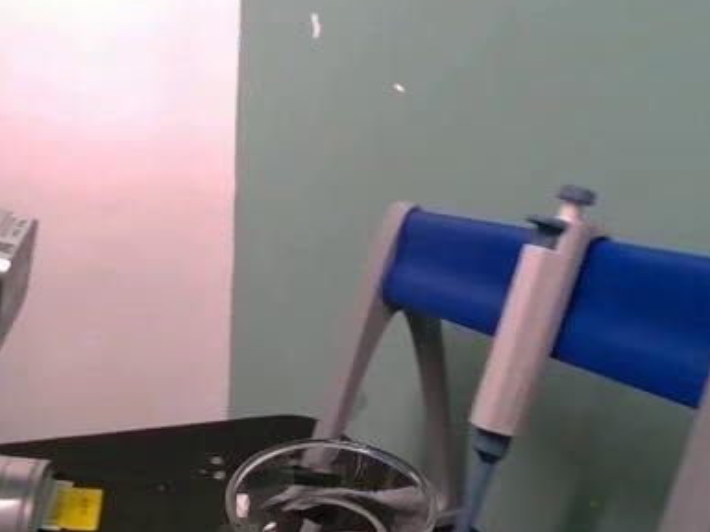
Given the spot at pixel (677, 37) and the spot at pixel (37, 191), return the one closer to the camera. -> the spot at pixel (677, 37)
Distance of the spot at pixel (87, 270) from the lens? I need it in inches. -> 38.7 inches
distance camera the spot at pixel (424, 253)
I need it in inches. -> 20.2 inches
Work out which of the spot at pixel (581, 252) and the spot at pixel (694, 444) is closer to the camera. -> the spot at pixel (694, 444)
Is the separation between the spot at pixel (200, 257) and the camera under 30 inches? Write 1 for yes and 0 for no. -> 0
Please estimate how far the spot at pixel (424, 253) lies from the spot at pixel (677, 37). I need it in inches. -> 7.9 inches
